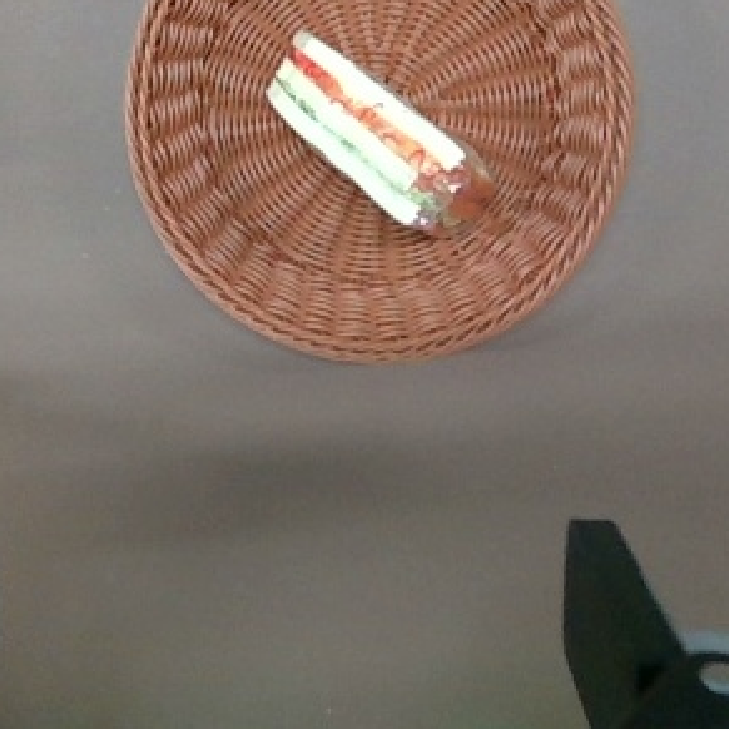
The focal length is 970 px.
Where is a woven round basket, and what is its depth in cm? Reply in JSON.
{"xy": [444, 23], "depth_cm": 58.8}
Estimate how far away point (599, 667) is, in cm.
12.5
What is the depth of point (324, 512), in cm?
64.8
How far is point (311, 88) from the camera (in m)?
0.556
